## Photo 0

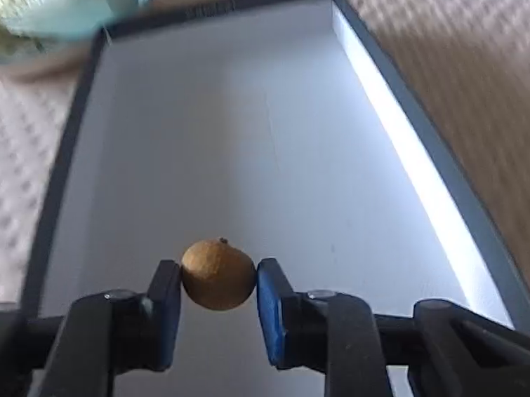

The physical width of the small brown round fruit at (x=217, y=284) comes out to 1.8 centimeters.
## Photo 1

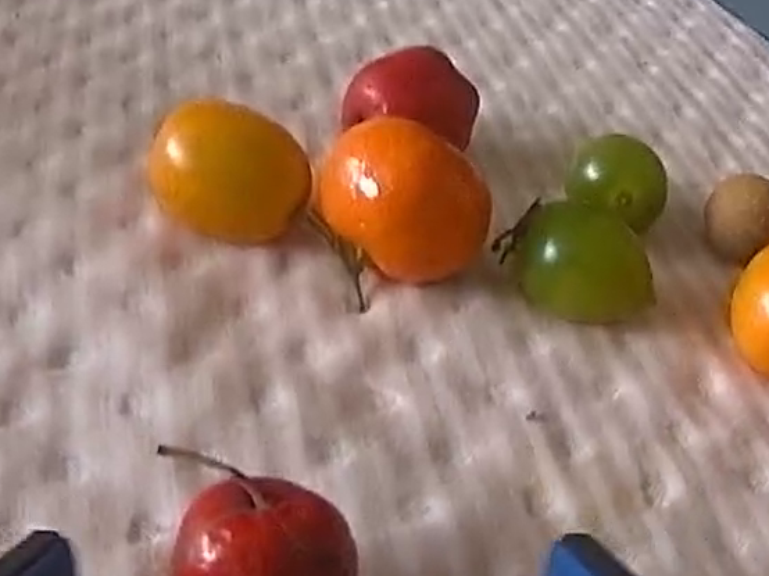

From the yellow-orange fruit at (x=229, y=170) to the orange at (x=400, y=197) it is 4.0 centimeters.
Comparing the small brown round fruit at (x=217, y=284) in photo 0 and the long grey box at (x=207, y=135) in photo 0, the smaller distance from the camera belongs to the small brown round fruit.
